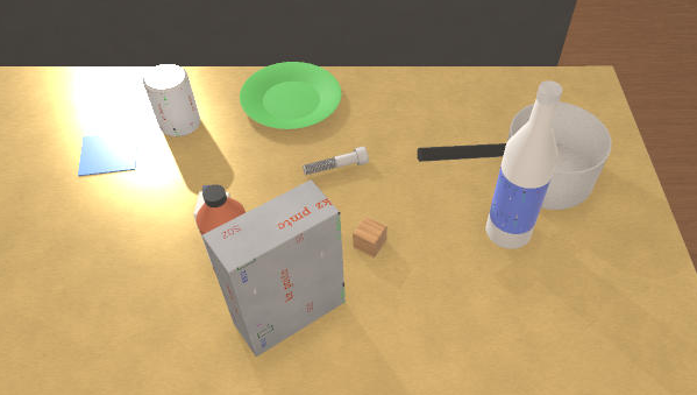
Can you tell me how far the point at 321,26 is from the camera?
1597mm

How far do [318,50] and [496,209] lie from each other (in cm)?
86.7

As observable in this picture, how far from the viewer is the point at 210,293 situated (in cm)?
95.3

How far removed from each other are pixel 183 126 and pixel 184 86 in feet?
0.260

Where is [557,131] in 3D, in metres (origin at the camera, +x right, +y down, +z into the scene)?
(0.382, -0.122, 1.115)

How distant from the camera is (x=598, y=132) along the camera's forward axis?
1047mm

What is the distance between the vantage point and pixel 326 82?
123.9 cm

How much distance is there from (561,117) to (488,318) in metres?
0.410

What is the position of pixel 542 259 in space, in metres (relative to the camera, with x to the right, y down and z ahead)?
(0.312, 0.099, 0.974)

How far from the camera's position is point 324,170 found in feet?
3.599

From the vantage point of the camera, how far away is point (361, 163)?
1.100m

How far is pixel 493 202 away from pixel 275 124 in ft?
1.441

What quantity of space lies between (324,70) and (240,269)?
0.630 m

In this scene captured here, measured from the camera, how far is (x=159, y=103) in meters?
1.104

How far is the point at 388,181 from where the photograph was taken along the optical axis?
1088mm

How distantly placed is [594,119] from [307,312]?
0.589 m

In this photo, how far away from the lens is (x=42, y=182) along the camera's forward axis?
110.4 cm

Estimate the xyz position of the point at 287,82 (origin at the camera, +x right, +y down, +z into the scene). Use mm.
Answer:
(-118, -226, 1255)
